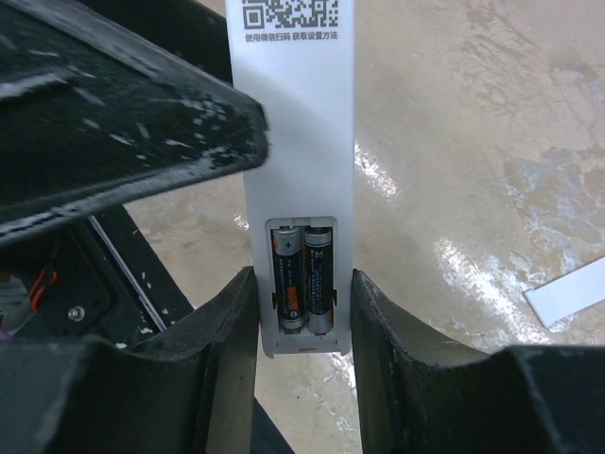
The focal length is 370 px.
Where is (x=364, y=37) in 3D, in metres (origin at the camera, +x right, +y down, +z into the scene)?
(0.046, -0.166, 0.315)

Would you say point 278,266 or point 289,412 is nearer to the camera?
point 278,266

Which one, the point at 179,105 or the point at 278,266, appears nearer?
the point at 179,105

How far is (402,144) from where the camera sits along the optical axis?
295 mm

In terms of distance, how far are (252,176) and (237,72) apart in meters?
0.030

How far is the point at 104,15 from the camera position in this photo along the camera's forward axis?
139 millimetres

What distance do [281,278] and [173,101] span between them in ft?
0.254

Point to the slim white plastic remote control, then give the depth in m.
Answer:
(293,123), 0.110 m

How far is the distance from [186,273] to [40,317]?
153mm

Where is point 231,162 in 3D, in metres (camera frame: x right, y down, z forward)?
(-0.015, -0.014, 0.072)

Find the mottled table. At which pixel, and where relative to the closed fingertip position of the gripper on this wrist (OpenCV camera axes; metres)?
[473,113], offset (0.127, -0.109, 0.135)

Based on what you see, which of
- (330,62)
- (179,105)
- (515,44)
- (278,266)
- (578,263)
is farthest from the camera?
(515,44)

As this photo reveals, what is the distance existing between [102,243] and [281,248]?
0.959ft

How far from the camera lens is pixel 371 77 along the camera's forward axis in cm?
30.8

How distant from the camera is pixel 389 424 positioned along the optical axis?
7.2cm

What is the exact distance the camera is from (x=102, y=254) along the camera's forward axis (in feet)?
1.135

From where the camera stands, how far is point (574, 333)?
0.816 ft

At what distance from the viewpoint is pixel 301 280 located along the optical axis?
13.5 centimetres

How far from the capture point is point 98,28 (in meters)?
0.061
